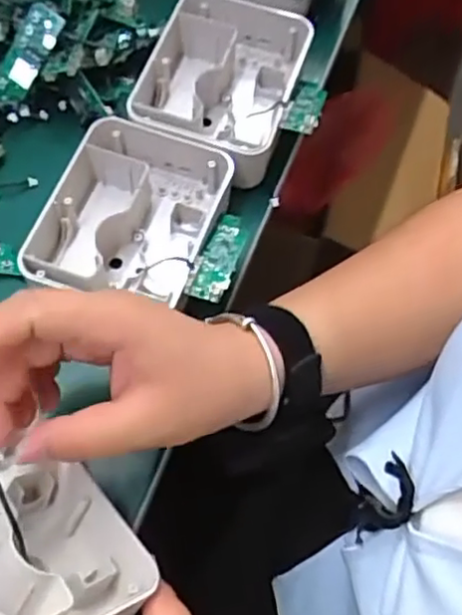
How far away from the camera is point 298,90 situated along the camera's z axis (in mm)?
469

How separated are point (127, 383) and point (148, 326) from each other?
0.090 feet

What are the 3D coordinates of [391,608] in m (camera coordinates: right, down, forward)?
(0.075, 0.141, 0.305)

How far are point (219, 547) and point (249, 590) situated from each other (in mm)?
41

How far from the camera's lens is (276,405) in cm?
34.0

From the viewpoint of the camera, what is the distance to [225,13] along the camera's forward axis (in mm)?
473

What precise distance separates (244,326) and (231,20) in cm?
25.3

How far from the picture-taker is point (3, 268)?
0.418 meters

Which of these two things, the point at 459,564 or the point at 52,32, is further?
the point at 52,32

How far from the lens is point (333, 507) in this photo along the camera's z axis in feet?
1.795

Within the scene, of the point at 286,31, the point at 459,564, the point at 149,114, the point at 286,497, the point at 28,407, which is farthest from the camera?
the point at 286,497

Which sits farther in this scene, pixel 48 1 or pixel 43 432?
pixel 48 1

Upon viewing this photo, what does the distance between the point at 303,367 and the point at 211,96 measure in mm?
224

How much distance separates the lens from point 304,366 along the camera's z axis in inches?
13.28

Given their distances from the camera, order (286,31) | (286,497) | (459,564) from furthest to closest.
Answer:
(286,497) → (286,31) → (459,564)

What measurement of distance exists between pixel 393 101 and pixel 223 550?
71.5 cm

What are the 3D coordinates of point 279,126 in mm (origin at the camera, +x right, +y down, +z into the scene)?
(31, -117, 430)

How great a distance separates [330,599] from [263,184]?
27.8cm

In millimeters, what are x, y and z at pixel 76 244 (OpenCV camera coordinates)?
(-104, -42, 435)

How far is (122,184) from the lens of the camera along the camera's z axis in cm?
44.4

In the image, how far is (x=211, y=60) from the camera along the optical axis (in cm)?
49.6

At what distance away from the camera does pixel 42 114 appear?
1.519ft
